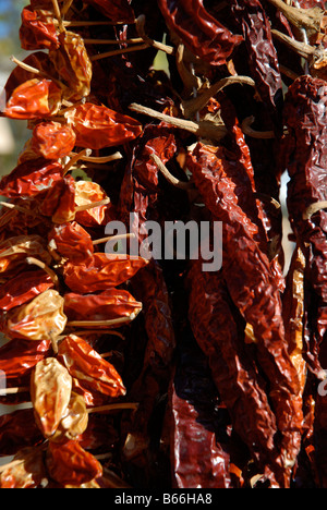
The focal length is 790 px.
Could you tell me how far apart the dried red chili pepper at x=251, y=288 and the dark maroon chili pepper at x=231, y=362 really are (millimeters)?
33 millimeters
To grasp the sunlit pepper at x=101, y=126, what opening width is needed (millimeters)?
20 millimeters
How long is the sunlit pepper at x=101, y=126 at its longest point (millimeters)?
34 millimeters
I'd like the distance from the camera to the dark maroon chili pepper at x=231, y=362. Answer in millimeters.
340 millimeters
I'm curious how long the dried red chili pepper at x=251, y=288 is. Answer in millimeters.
141 millimeters
